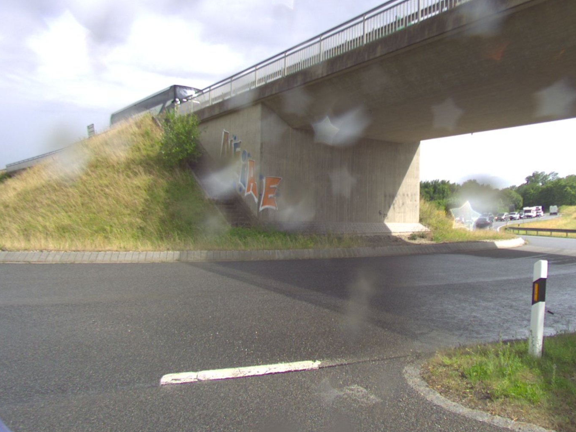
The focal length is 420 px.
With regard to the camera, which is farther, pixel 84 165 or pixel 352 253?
pixel 84 165

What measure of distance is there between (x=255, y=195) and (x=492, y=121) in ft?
35.8

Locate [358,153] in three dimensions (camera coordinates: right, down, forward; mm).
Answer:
(3709, -3198, 21968)

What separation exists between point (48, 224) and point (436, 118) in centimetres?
1554

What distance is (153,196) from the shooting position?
17937 millimetres

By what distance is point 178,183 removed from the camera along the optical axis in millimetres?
19082

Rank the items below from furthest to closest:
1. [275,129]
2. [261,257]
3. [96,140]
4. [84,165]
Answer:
[96,140]
[84,165]
[275,129]
[261,257]

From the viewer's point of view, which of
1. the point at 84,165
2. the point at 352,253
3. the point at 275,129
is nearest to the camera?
the point at 352,253

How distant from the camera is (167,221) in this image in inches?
656

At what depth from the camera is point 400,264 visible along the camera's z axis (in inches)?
447

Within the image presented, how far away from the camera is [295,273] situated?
9.83 m

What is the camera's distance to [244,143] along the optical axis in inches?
769

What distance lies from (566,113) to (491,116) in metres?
2.92

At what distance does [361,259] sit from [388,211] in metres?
11.6

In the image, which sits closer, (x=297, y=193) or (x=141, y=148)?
(x=297, y=193)

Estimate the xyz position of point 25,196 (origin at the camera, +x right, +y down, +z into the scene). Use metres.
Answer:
(-11.07, -0.82, 19.03)

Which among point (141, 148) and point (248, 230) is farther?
point (141, 148)

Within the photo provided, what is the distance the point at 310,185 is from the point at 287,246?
6925 millimetres

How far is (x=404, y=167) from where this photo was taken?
24.2 meters

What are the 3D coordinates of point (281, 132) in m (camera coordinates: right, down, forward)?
(-0.27, -3.67, 19.17)

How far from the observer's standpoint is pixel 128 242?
49.4 ft

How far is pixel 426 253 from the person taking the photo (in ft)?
46.5

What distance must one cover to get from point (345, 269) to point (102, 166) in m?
14.4
